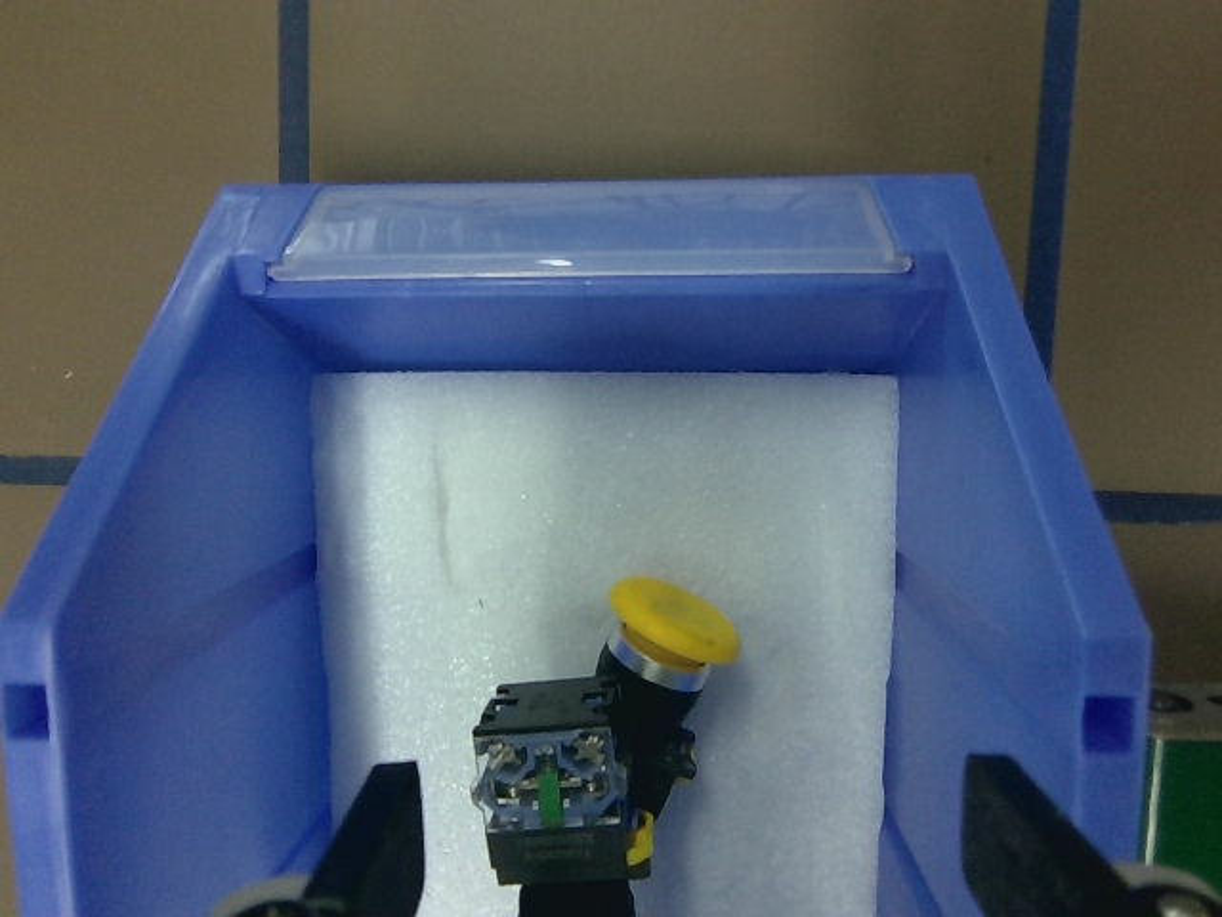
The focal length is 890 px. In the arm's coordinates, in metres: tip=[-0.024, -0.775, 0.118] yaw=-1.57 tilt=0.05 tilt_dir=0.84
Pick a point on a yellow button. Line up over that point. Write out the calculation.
Yellow button: at (669, 619)
Where the gripper would land: (676, 662)
Error right in the image ≈ -0.002 m
Error up in the image ≈ 0.011 m
Image right, in the arm's axes = (cos(yaw), sin(yaw)) = (cos(-1.57), sin(-1.57)) = (0.001, -1.000)
Image up, in the arm's axes = (-sin(yaw), cos(yaw)) = (1.000, 0.001)
Move = error right · image right + error up · image up = -0.002 · (0.001, -1.000) + 0.011 · (1.000, 0.001) = (0.011, 0.002) m
Goal = tip + move = (-0.024, -0.775) + (0.011, 0.002) = (-0.013, -0.773) m
Distance to move = √(0.011² + 0.002²) = 0.011 m
Lined up before moving (within 0.02 m)? 0.011 < 0.02, so yes
